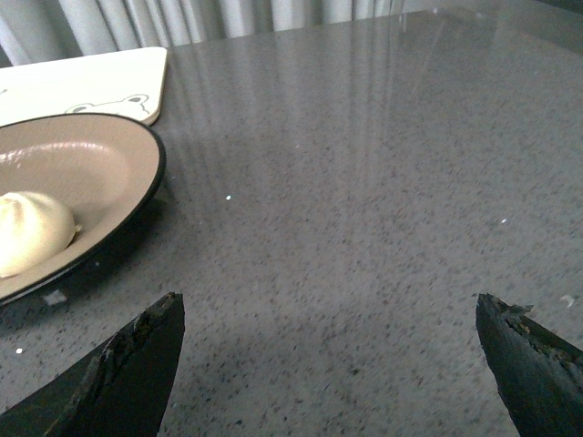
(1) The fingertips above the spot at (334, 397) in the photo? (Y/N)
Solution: Y.
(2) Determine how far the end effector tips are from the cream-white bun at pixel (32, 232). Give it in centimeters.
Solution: 18.6
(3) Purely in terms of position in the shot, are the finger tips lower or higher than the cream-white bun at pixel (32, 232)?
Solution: Lower.
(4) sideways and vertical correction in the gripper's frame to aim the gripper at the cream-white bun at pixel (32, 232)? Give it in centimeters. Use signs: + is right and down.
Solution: -15.5, 3.7
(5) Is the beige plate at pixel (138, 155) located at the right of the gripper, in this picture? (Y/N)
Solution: N.
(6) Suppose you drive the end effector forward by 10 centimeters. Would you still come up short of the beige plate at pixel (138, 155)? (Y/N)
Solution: Y.
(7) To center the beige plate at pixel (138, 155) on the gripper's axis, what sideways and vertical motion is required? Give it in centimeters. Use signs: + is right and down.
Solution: -12.5, 2.3
